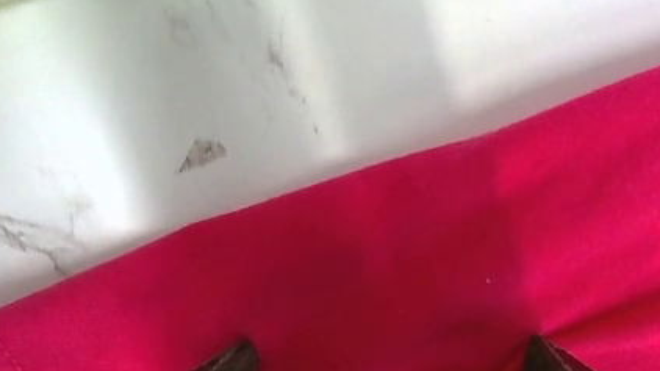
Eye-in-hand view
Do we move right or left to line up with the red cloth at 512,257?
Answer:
I'm going with right.
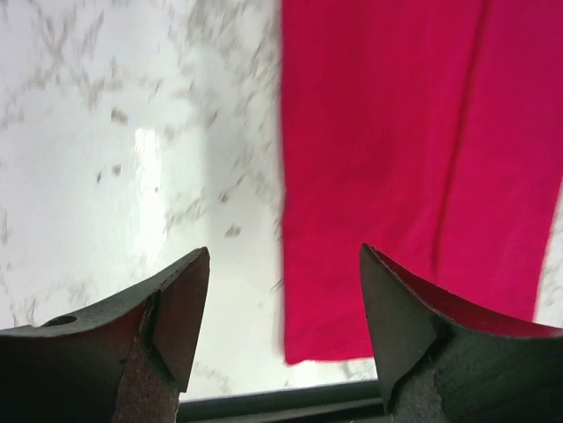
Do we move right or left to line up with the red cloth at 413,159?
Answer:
I'm going with right.
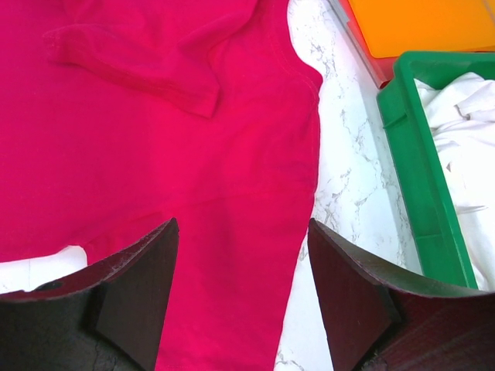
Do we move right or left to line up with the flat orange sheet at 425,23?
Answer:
I'm going with right.
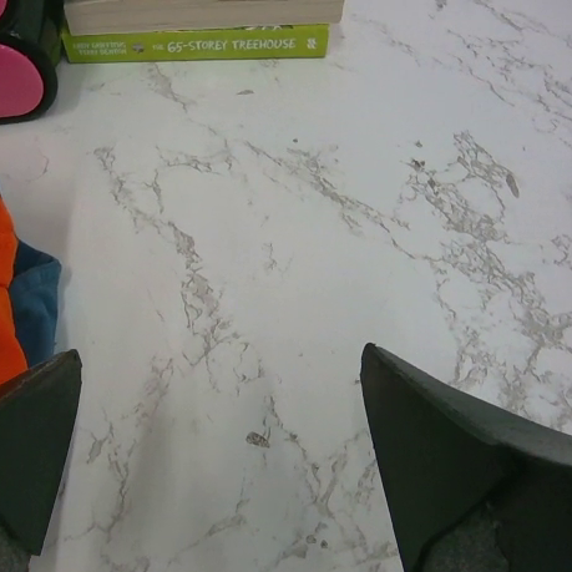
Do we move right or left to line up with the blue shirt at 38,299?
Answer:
I'm going with left.
